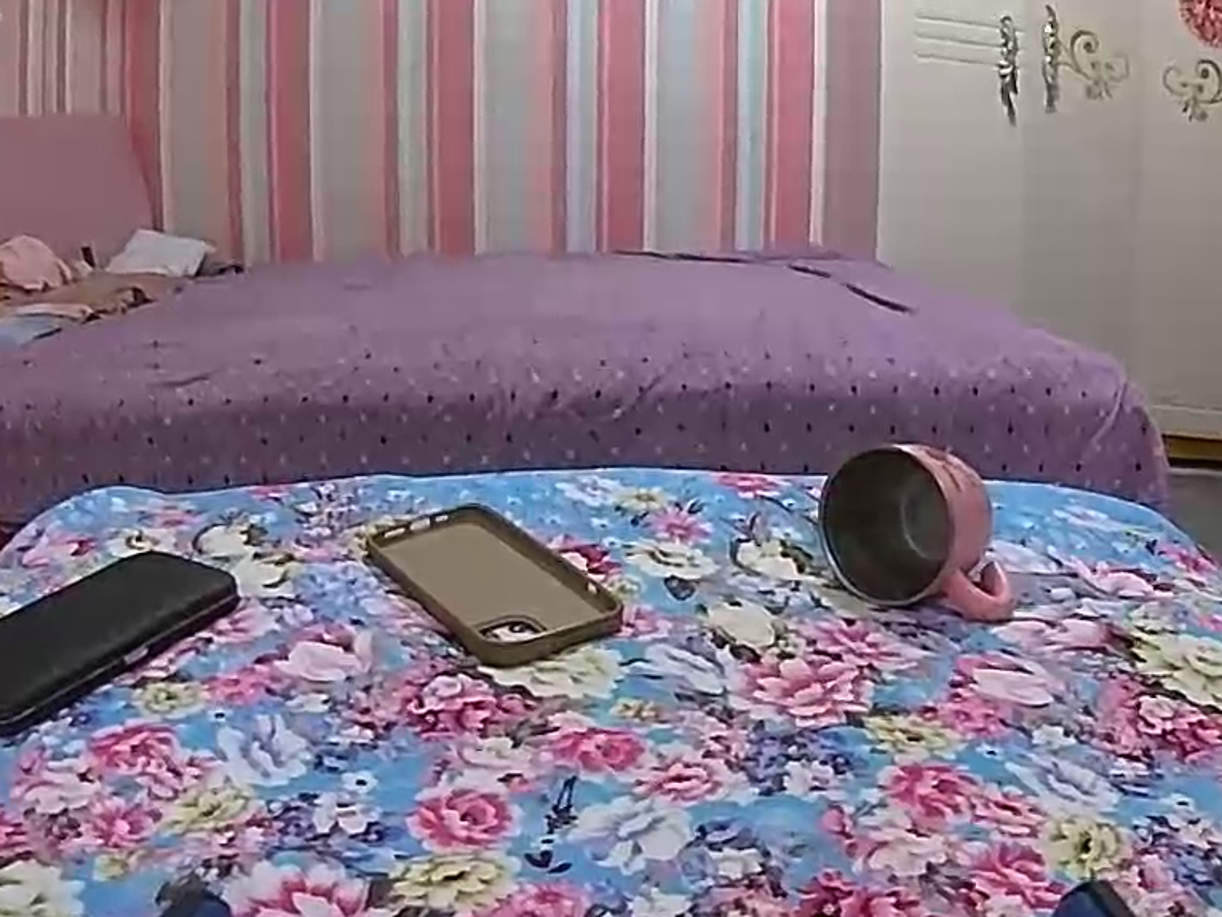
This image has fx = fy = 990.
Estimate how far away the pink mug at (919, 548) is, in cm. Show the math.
True span ≈ 7.6 cm
Endpoints: (910, 604), (935, 450)
Span in pixels = √((935 - 910)² + (604 - 450)²) = 156 px
Depth = focal length × true span / span in pixels = 990 × 7.6 / 156 = 48.2 cm
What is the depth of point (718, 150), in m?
2.846
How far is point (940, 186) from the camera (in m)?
2.325
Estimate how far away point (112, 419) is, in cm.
109.8
